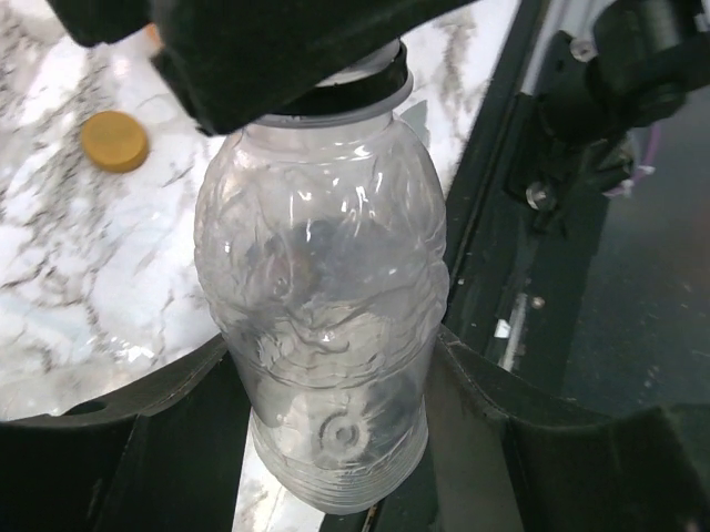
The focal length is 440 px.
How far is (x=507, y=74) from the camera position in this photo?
418 millimetres

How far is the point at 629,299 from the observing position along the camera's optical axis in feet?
1.36

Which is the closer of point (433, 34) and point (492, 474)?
point (492, 474)

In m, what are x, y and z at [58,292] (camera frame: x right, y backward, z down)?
(-0.187, -0.268, 0.013)

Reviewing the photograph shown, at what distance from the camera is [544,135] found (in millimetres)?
406

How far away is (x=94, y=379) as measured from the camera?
0.27 metres

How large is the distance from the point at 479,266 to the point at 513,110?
0.527 ft

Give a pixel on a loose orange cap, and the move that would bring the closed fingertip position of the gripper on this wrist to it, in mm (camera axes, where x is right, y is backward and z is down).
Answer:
[114, 141], offset (-153, -134, -104)

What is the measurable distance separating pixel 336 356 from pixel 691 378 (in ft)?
1.58

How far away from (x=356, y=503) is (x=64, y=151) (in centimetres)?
28.7

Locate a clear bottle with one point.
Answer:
(322,288)

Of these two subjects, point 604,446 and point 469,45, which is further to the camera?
point 469,45

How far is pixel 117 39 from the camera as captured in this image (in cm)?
6.1

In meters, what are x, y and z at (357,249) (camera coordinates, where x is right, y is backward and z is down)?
(0.000, -0.080, -0.004)

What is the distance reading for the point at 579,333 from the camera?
0.39 metres

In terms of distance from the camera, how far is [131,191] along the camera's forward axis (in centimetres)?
29.2

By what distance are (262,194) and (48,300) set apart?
25.6cm

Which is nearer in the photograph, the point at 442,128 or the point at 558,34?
the point at 442,128

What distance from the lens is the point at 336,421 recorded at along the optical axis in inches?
4.02
